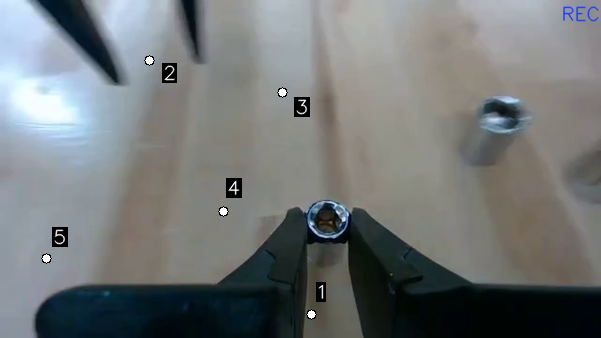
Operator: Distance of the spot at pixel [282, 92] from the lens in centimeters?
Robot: 18.2 cm
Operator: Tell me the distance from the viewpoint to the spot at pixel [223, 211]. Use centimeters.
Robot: 14.8 cm
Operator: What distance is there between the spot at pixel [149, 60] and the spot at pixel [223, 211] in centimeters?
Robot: 13.7 cm
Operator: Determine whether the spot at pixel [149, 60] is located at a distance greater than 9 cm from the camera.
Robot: yes
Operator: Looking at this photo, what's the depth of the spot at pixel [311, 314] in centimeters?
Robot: 12.0 cm
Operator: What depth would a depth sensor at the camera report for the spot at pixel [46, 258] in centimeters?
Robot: 14.7 cm
